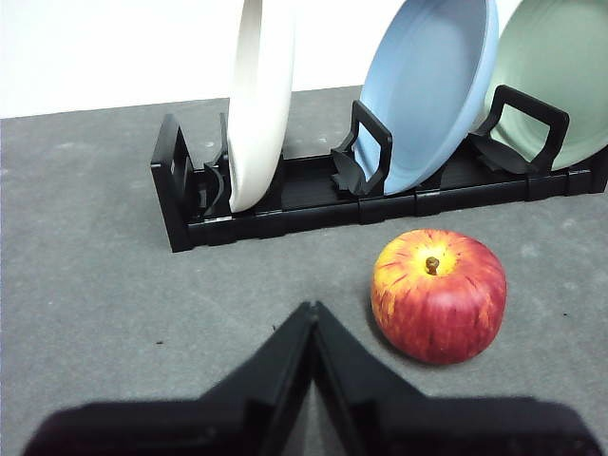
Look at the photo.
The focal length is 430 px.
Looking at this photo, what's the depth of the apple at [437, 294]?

approx. 21.9 centimeters

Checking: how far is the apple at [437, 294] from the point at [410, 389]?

approx. 14.5 centimeters

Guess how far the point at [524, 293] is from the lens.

approx. 30.0 centimeters

